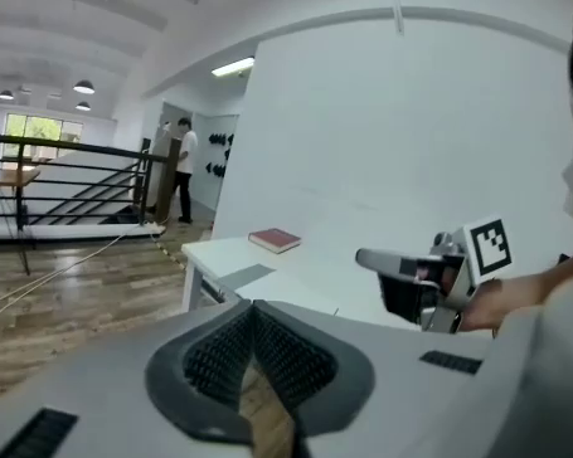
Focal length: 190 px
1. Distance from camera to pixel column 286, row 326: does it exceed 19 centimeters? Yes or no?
no
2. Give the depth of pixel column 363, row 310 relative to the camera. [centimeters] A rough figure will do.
It's about 63 centimeters away.
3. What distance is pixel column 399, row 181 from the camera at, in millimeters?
Approximately 770 millimeters.
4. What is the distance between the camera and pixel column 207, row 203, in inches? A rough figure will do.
About 160 inches.
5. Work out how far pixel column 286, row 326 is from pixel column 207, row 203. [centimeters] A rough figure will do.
~441 centimeters
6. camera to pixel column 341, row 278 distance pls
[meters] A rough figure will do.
I'd say 0.83 meters.
